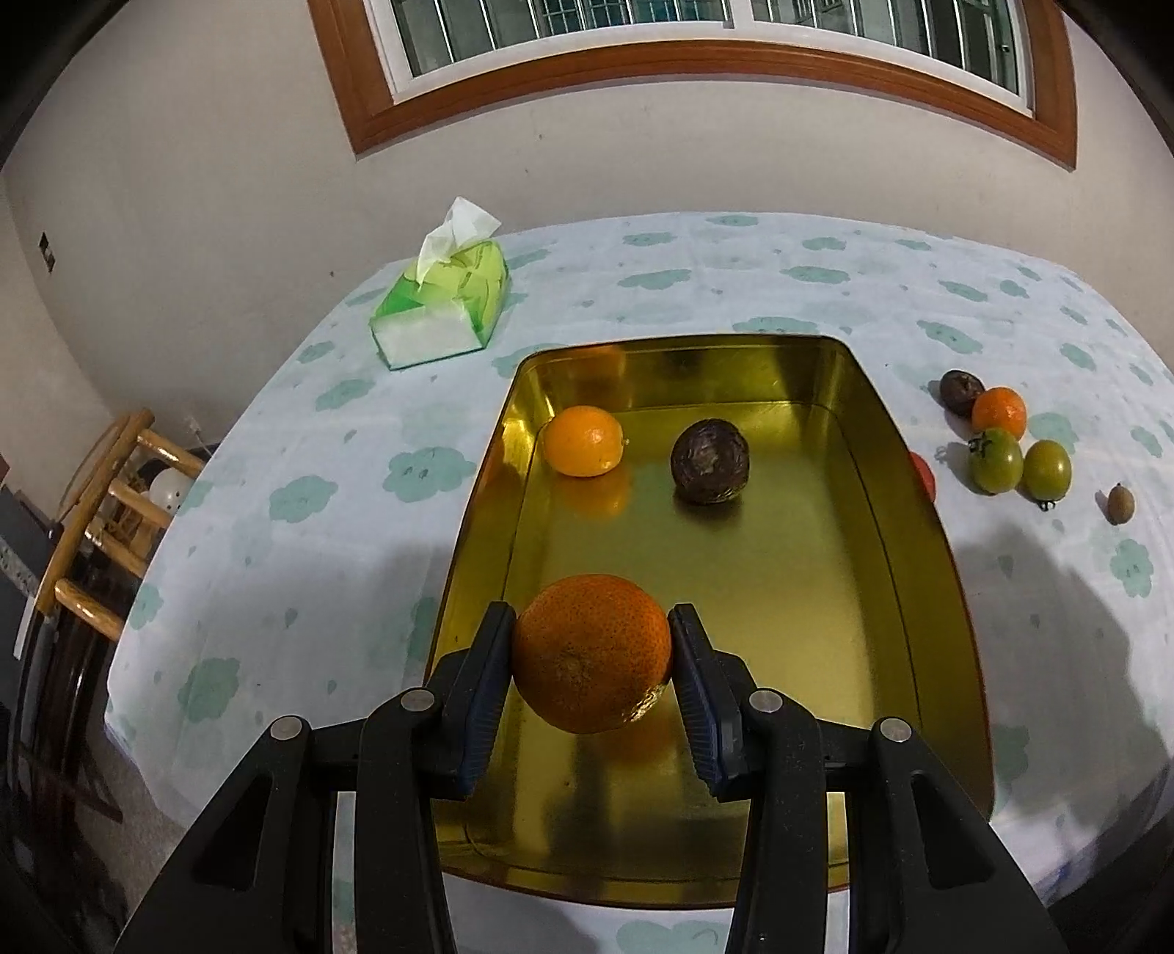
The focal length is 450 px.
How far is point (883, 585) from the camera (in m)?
0.166
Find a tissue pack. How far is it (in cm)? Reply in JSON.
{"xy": [442, 316], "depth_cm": 32.3}
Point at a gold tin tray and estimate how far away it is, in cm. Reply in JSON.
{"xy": [825, 577], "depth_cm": 17.5}
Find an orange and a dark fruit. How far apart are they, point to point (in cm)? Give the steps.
Orange: pixel (593, 647), depth ~ 9.8 cm
Dark fruit: pixel (711, 452), depth ~ 19.9 cm
Offset across the image ~ 7.7 cm
Depth offset = 19.9 - 9.8 = 10.1 cm
Distance = sqrt(offset across the image**2 + depth offset**2) = sqrt(7.7**2 + 10.1**2) = 12.7 cm
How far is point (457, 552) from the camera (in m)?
0.157
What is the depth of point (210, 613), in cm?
22.0
